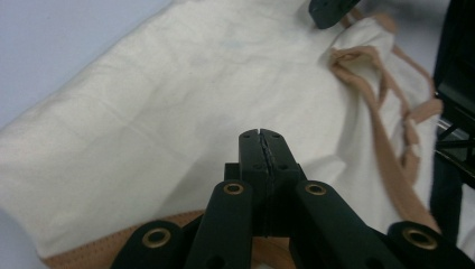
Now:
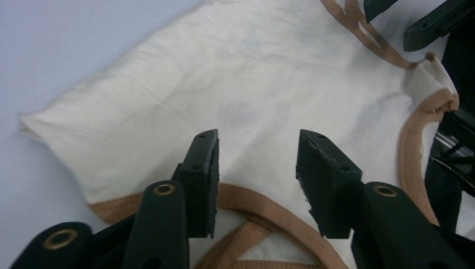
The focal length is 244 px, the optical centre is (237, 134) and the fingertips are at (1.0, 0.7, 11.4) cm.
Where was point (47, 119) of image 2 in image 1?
out of view
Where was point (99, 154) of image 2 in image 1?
[54, 194]
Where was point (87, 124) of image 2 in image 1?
[39, 160]
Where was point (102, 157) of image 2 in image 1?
[58, 197]
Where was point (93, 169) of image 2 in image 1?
[45, 216]
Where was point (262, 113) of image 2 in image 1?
[245, 126]
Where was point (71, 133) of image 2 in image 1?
[16, 175]
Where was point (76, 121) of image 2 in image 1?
[25, 157]
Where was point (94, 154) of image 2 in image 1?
[48, 194]
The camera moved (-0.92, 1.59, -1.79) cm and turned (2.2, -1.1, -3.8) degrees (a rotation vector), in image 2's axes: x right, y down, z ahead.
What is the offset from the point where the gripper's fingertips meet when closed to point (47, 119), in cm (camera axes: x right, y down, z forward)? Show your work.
In image 1: out of view, so can't triangulate
Depth ≈ 11.7 cm
Right of the camera = (x - centre x) × depth / focal length = (47 - 237) × 11.7 / 244 = -9.1 cm
Down from the camera = (y - centre y) × depth / focal length = (119 - 134) × 11.7 / 244 = -0.7 cm
From the fingertips = (right, down, depth) - fingertips = (-9.1, -0.7, 11.7) - (1.0, 0.7, 11.4) = (-10.1, -1.4, 0.3) cm
Is that point where the fingertips would close? no
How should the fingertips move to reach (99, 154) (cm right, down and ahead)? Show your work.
In image 1: (54, 194)
Lens distortion: small
Without the rotation = (54, 194) rotated by (-2.2, 1.1, 3.8) degrees = (56, 191)
Shift in x = 56 - 99 = -43 px
Pixels from centre = 56 - 237 = -181 px
Depth = (focal length × move right - pixels from centre × move ahead) / shift = (244 × (-0.92) - (-181) × (-1.79)) / (-43) = (-224.48 - 323.99) / (-43) = -548.47 / (-43) = 12.8 cm
Right of the camera = (x - centre x) × depth / focal length = (99 - 237) × 12.8 / 244 = -7.2 cm
Down from the camera = (y - centre y) × depth / focal length = (154 - 134) × 12.8 / 244 = 1.0 cm
From the fingertips = (right, down, depth) - fingertips = (-7.2, 1.0, 12.8) - (1.0, 0.7, 11.4) = (-8.2, 0.3, 1.4) cm
Is that point where the fingertips would close? no
